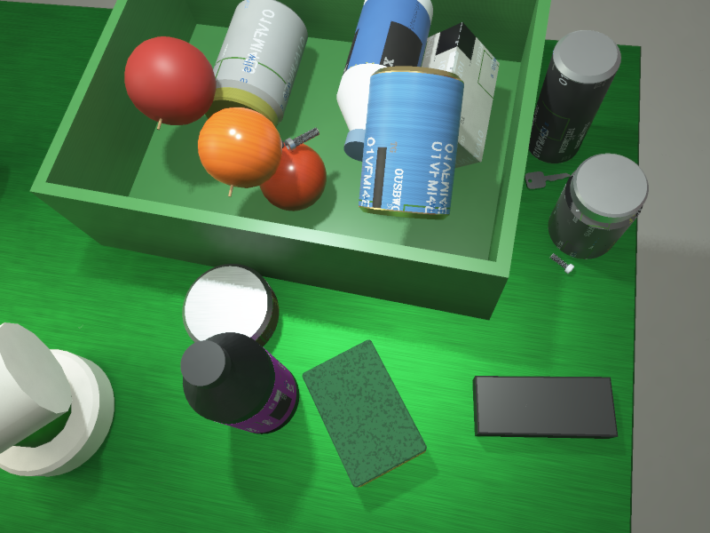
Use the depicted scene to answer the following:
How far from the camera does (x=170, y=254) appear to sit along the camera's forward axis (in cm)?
57.7

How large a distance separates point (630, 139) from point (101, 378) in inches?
22.17

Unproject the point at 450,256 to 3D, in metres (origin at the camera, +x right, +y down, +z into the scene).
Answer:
(0.071, -0.008, 0.435)

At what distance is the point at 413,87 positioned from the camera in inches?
16.65

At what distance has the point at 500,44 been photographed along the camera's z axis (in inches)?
24.03

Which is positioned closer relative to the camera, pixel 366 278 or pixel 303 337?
pixel 366 278

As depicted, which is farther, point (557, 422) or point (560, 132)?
point (560, 132)

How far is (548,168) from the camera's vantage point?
0.584 metres

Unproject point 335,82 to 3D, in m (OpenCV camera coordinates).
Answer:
(-0.021, -0.203, 0.642)

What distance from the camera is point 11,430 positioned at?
16.87 inches

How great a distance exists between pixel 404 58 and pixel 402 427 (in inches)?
12.34

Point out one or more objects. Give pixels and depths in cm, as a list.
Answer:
- ball [296, 179]: 53.7 cm
- can [411, 142]: 42.8 cm
- jar [597, 205]: 46.5 cm

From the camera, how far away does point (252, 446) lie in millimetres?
519

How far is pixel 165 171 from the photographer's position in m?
0.624

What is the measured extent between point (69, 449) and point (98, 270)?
181mm

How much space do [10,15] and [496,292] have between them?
2.279 feet

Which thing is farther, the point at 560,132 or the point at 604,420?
the point at 560,132

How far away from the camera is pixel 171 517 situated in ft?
1.655
